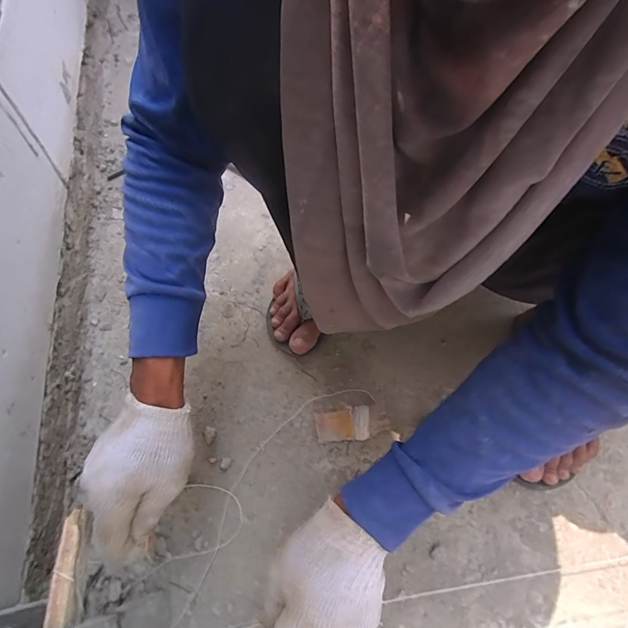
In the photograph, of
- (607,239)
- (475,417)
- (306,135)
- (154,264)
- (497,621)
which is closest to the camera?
(306,135)

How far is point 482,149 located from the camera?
0.186m

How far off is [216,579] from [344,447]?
0.211 metres

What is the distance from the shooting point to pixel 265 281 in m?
0.639

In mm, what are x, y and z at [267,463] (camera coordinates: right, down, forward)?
(-61, 195, 510)

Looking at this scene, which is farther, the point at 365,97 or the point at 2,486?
the point at 2,486

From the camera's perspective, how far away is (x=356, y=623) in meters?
0.305

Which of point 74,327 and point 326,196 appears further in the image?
point 74,327

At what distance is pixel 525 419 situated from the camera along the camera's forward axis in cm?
28.4

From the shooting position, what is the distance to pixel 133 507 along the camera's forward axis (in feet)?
1.119

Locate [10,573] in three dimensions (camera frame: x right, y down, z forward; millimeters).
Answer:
(-291, 249, 374)

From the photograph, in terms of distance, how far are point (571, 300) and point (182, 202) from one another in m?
0.330

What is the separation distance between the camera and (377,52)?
0.534 ft

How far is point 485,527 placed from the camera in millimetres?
477

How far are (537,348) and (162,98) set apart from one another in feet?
1.147

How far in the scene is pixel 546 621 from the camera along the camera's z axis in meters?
0.435

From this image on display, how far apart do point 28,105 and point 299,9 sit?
1.896 ft

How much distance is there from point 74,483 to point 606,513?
0.668m

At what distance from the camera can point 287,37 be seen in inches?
7.15

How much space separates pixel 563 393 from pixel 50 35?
911 millimetres

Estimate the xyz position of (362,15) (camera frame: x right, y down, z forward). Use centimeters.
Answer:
(1.9, -11.8, 15.4)

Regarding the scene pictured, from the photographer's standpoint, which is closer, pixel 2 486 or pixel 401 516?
pixel 401 516

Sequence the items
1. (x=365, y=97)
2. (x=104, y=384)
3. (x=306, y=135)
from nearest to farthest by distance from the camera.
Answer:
(x=365, y=97), (x=306, y=135), (x=104, y=384)
